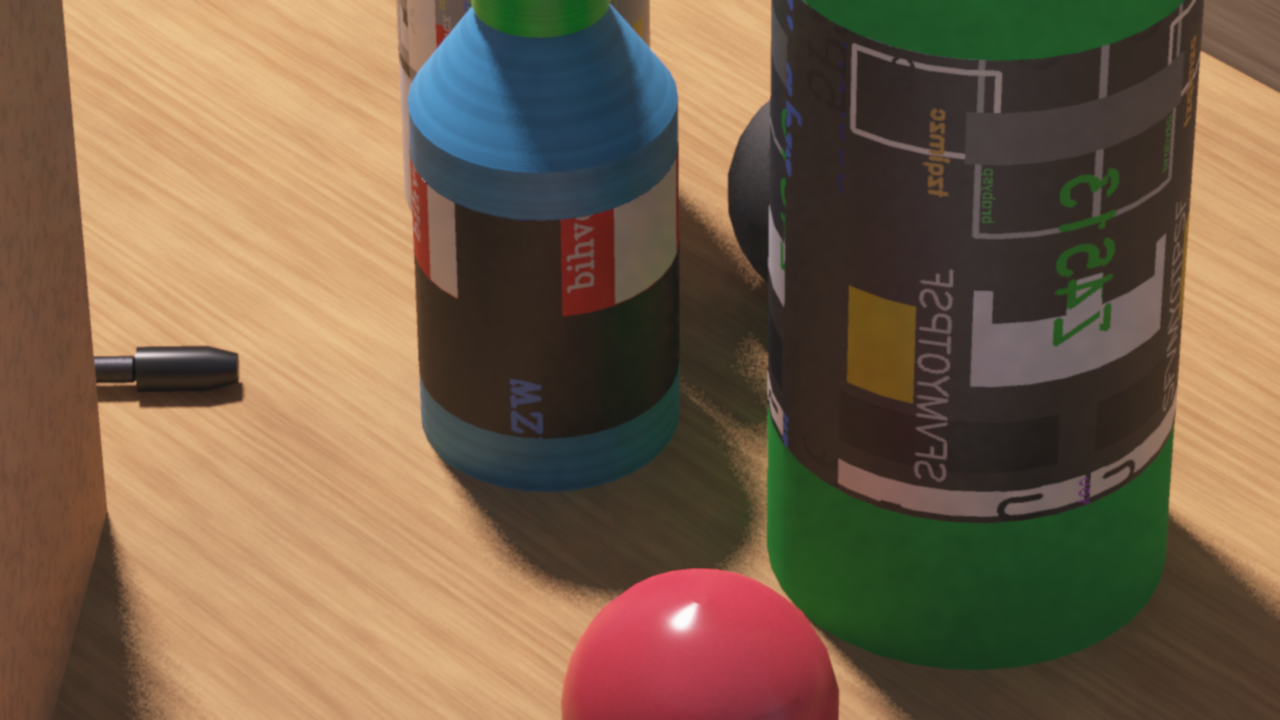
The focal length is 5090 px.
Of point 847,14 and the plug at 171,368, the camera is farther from the plug at 171,368.
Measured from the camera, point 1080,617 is 1088mm away.
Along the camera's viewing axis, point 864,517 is 1074mm out.
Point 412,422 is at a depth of 1161mm.
